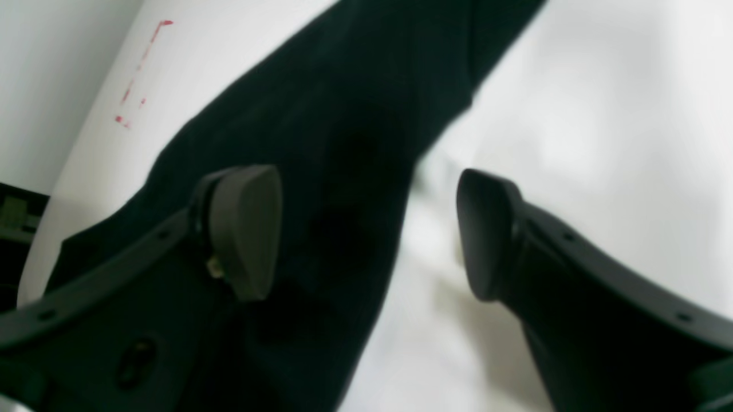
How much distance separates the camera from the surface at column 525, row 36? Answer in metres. 0.164
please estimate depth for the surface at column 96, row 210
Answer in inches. 17.2
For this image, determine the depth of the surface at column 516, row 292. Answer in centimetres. 7.7
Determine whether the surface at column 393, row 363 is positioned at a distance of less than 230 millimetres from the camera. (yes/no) yes
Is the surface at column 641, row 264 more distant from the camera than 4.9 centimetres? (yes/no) yes
